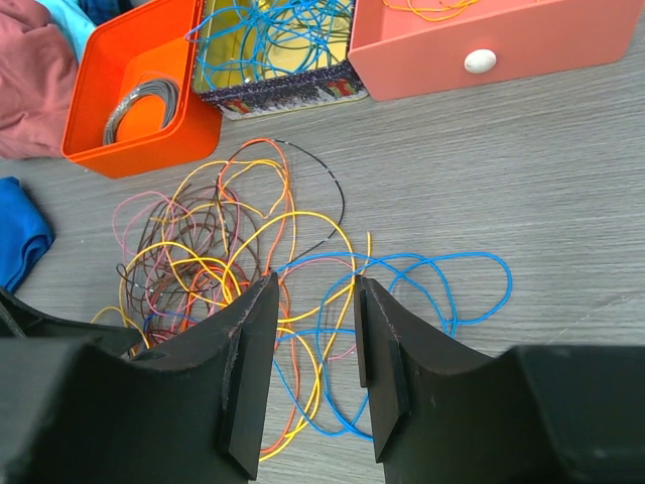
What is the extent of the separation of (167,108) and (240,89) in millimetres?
153

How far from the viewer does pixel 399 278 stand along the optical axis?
0.302 meters

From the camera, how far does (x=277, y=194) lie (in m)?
0.372

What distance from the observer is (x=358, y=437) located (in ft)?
0.934

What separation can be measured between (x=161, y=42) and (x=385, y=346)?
55.3 cm

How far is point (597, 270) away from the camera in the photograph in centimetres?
24.8

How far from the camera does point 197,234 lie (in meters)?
0.401

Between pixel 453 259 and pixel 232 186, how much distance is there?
228 mm

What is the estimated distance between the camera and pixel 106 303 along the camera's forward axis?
1.429ft

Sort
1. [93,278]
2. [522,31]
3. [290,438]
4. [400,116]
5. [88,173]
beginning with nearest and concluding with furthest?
[522,31], [290,438], [400,116], [93,278], [88,173]

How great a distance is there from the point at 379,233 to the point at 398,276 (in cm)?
4.1

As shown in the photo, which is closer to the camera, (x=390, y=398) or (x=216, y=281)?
(x=390, y=398)

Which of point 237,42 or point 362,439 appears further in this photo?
point 237,42

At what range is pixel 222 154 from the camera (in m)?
0.418

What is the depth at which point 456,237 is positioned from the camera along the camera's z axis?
291mm

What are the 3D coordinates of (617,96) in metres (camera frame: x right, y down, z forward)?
(0.202, -0.100, 0.269)

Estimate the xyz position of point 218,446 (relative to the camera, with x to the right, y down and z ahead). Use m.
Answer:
(-0.019, 0.037, 0.071)
